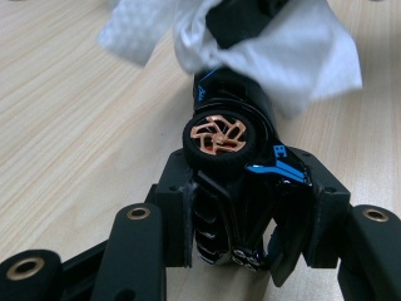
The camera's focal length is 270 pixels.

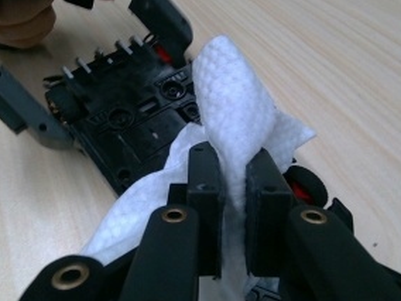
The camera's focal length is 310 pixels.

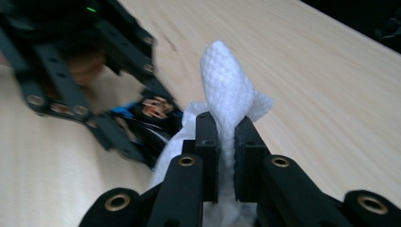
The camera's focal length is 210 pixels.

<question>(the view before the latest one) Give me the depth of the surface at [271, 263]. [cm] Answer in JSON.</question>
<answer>{"value_cm": 7.7}</answer>
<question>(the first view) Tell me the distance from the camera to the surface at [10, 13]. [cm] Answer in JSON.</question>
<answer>{"value_cm": 30.9}</answer>
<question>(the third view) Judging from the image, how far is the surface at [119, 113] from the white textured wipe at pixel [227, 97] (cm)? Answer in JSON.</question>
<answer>{"value_cm": 7.4}</answer>
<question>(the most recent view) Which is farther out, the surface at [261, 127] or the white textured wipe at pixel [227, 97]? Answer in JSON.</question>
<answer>{"value": "surface at [261, 127]"}</answer>
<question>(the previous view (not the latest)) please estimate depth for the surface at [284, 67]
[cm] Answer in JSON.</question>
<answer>{"value_cm": 20.2}</answer>
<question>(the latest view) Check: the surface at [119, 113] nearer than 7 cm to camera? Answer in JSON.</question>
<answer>{"value": false}</answer>
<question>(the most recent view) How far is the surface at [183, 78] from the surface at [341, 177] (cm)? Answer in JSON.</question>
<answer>{"value_cm": 19.0}</answer>
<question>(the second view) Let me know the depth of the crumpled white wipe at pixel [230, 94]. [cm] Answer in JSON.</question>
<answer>{"value_cm": 9.1}</answer>
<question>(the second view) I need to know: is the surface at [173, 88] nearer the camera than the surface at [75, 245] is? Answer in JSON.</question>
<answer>{"value": false}</answer>
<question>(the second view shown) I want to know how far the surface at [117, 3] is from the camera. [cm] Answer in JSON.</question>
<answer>{"value_cm": 25.6}</answer>
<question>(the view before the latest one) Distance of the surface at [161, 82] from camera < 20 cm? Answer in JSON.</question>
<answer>{"value": true}</answer>
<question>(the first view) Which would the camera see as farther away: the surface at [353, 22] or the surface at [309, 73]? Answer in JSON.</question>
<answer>{"value": "surface at [353, 22]"}</answer>
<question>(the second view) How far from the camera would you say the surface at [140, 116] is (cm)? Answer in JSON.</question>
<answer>{"value_cm": 14.7}</answer>
